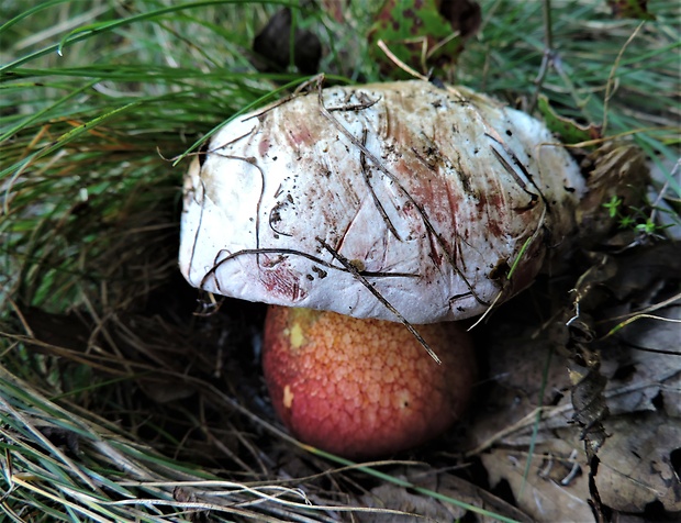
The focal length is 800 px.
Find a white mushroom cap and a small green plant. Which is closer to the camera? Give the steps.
White mushroom cap: pixel (378, 203), depth ≈ 21.3 cm
Small green plant: pixel (634, 218), depth ≈ 25.0 cm
Compare the depths: 21.3 < 25.0
Answer: white mushroom cap
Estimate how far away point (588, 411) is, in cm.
22.7
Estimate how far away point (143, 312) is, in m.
0.304
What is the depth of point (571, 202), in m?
0.241
